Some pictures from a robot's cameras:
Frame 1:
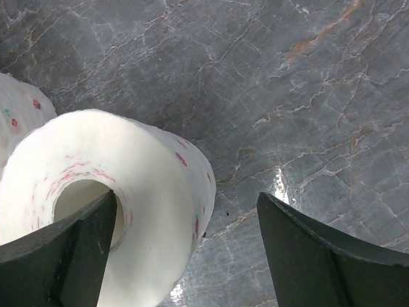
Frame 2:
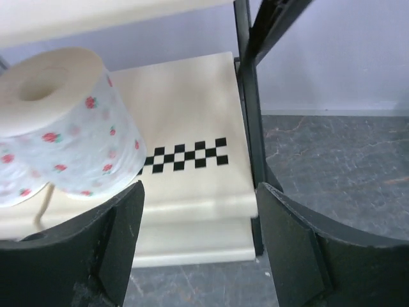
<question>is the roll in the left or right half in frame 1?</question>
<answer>left</answer>
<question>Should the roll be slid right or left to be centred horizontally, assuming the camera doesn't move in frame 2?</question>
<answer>right</answer>
